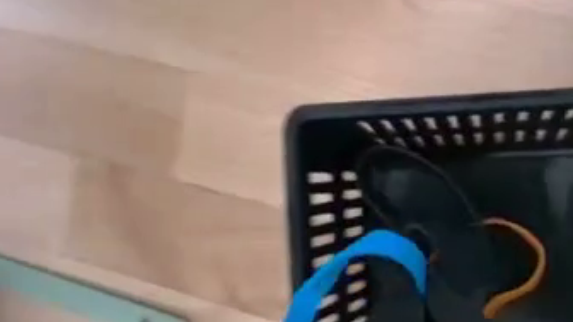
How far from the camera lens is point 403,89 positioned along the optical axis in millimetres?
213

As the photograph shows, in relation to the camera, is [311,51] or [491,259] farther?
[311,51]

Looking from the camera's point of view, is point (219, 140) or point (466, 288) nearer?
point (466, 288)

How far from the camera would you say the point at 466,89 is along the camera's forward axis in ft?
0.67

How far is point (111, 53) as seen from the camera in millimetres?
259

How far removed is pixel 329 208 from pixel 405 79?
0.203ft

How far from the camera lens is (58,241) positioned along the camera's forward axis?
27.1cm

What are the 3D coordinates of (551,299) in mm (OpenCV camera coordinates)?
(97, 50, 188)

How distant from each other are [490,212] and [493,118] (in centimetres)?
5.1

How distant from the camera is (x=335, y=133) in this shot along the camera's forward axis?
0.18m

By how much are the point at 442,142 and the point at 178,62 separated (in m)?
0.12

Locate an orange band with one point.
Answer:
(539, 261)

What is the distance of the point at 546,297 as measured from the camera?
18.9cm

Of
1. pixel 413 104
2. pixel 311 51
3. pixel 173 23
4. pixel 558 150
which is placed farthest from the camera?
pixel 173 23

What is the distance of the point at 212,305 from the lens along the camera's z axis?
242mm

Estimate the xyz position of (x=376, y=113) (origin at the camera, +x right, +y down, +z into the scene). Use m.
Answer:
(0.027, -0.014, 0.163)

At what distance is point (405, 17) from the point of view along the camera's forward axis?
21.2cm

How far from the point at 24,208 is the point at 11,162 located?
0.073 ft
